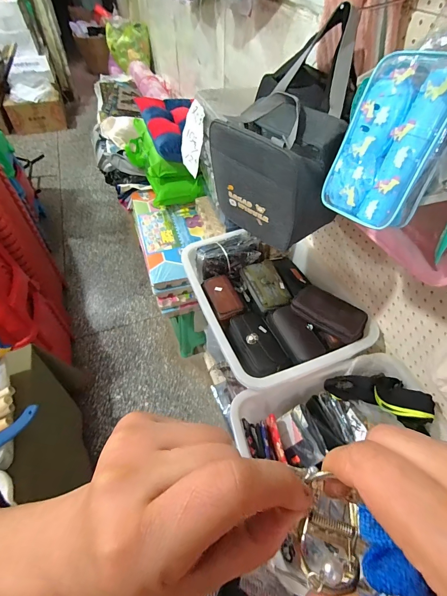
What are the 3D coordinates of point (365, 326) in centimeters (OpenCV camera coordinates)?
(37.1, 7.4, 78.5)

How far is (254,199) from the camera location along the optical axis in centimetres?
61.7

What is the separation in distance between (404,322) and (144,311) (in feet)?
4.421

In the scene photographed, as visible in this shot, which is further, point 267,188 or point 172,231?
point 172,231

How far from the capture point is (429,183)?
413 mm

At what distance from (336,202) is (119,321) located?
1.462 m

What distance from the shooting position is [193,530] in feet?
0.325

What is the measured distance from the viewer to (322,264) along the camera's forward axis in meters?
0.937

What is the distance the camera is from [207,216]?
1170 millimetres

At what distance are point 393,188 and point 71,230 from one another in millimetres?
2317

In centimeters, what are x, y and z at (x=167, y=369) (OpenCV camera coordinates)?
(-27.8, 35.9, 150.0)

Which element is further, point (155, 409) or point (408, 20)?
point (155, 409)

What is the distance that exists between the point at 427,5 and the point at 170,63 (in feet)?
7.585

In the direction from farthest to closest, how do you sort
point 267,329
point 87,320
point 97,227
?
1. point 97,227
2. point 87,320
3. point 267,329

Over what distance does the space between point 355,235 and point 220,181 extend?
1.235ft

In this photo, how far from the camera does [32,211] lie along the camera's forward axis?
193.5 cm

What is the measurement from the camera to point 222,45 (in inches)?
54.67

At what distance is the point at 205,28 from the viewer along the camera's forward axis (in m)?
1.515

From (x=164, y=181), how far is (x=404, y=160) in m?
1.002

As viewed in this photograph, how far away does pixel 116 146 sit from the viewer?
149.9 centimetres

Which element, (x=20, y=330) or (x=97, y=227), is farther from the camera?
(x=97, y=227)

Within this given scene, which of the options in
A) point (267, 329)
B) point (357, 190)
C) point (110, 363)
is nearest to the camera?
point (357, 190)

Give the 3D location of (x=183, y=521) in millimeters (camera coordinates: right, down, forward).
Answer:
(-13, 74, 100)
